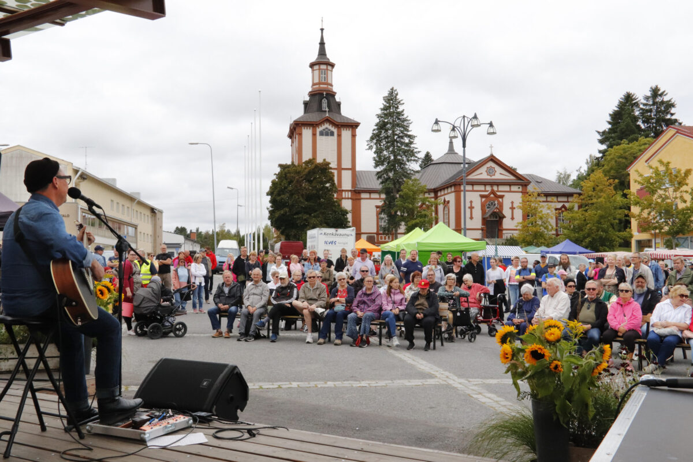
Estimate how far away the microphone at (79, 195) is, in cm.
444.1
